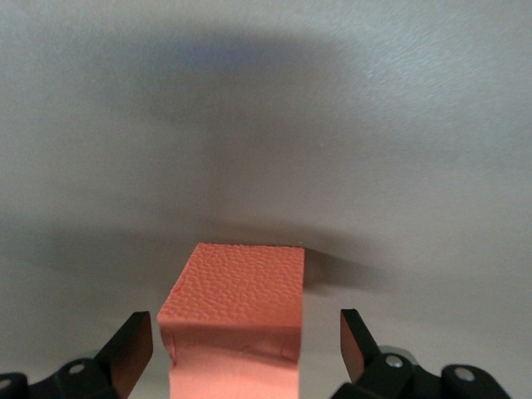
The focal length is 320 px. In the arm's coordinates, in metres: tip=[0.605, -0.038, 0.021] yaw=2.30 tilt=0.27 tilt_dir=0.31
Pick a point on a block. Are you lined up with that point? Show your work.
Block: at (229, 316)
Going straight down, the gripper lands at: (246, 317)
Offset right in the picture ≈ -0.001 m
Offset up in the picture ≈ 0.025 m
Picture right, in the arm's axes = (cos(yaw), sin(yaw)) = (cos(2.30), sin(2.30)) = (-0.666, 0.746)
Picture up, in the arm's axes = (-sin(yaw), cos(yaw)) = (-0.746, -0.666)
Move = offset right * picture right + offset up * picture up = -0.001 * (-0.666, 0.746) + 0.025 * (-0.746, -0.666) = (-0.018, -0.017) m
Target = tip + move = (0.605, -0.038) + (-0.018, -0.017) = (0.587, -0.055) m
Length of the move = sqrt((-0.018)^2 + (-0.017)^2) = 0.025 m
Lined up (within 0.02 m)? 0.025 >= 0.02, so no
